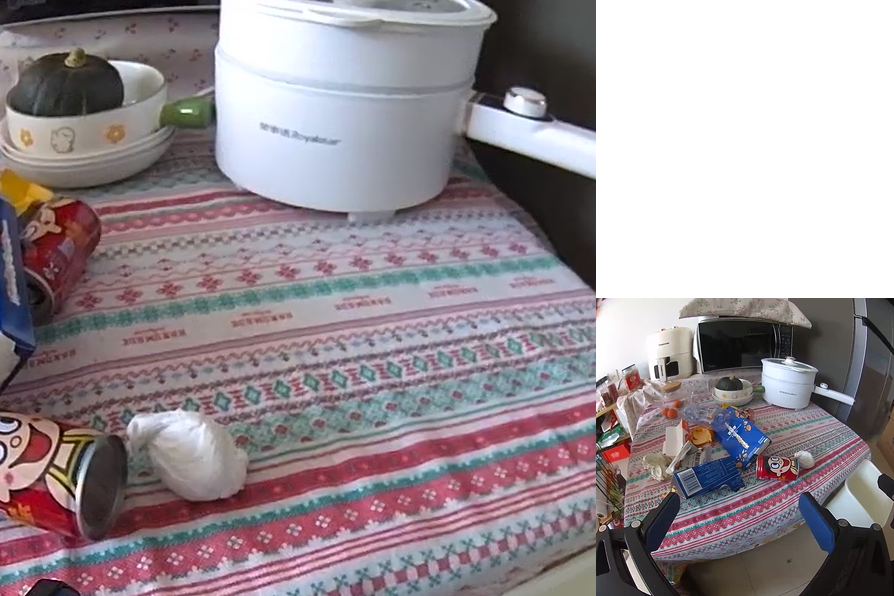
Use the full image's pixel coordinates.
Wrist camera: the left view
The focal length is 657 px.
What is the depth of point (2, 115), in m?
0.597
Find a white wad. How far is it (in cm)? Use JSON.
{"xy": [191, 455], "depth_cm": 29.1}
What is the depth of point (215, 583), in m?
0.275
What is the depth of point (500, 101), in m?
0.514
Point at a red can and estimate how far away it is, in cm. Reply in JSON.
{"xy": [30, 472], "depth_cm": 25.1}
